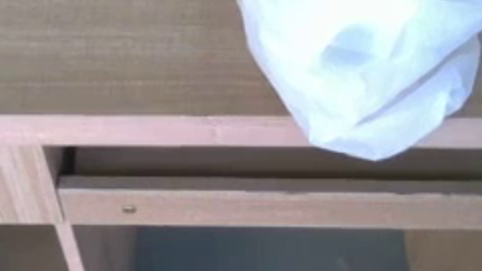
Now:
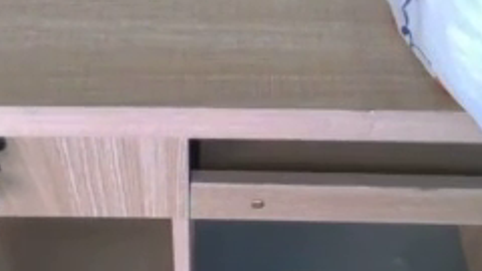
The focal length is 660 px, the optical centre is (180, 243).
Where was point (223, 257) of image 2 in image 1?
[165, 261]
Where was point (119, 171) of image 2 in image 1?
out of view
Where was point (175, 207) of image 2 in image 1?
[48, 213]
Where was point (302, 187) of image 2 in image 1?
[169, 192]
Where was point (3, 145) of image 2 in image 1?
out of view
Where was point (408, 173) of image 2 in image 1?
[279, 177]
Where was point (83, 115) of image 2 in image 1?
out of view
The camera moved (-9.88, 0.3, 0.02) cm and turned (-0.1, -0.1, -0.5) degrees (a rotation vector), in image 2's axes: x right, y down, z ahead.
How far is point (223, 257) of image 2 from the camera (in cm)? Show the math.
In image 1: (165, 261)
Lens distortion: small
With the camera's turn undone = (165, 261) rotated by (0.1, 0.1, 0.5) degrees = (166, 260)
Shift in x = 166 - 223 = -57 px
Pixels from centre = 166 - 180 = -14 px
Depth = (focal length × move right - pixels from centre × move ahead) / shift = (660 × (-9.88) - (-14) × 0.02) / (-57) = (-6520.8 - (-0.28)) / (-57) = -6520.52 / (-57) = 114.4 cm
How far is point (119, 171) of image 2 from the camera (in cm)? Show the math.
In image 1: out of view, so can't triangulate
Estimated depth ≈ 48.0 cm
